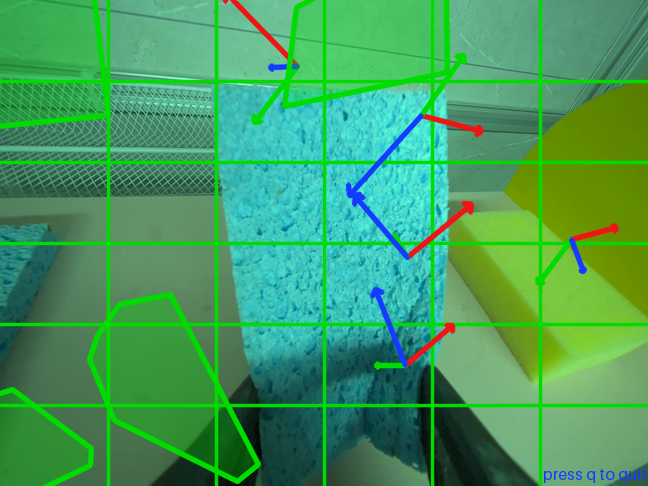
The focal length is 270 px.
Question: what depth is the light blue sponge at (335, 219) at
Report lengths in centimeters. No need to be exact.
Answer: roughly 7 cm

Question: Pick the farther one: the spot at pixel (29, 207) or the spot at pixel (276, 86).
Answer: the spot at pixel (276, 86)

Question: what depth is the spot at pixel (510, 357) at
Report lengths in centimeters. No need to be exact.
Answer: roughly 15 cm

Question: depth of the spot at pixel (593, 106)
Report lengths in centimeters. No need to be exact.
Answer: roughly 19 cm

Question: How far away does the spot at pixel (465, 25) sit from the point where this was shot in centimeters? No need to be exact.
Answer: roughly 33 cm

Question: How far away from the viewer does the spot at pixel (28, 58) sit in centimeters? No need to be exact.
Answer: roughly 27 cm

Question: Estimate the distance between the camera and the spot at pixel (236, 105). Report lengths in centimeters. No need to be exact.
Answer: roughly 6 cm

